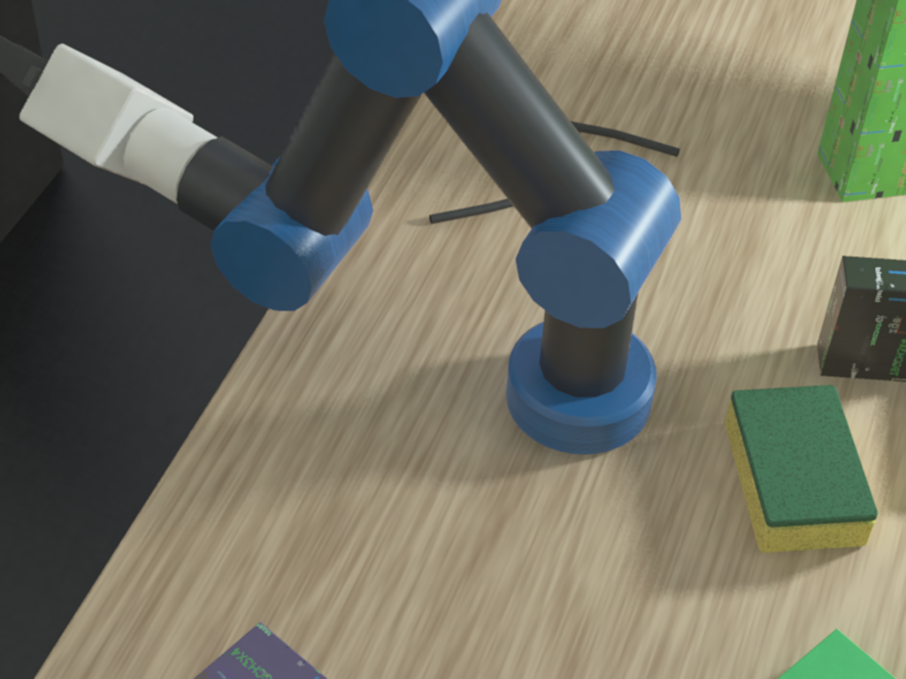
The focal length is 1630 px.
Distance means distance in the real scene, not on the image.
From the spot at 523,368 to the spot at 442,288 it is 118 millimetres.
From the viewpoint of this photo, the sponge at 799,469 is 960 millimetres away.
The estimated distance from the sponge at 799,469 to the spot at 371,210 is 303 millimetres.
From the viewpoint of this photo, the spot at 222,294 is 2099 millimetres away.
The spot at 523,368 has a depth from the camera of 1003 millimetres.
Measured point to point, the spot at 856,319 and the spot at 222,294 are 1219 millimetres apart.
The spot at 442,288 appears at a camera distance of 1096 millimetres.
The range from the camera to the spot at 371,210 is 1009 millimetres.
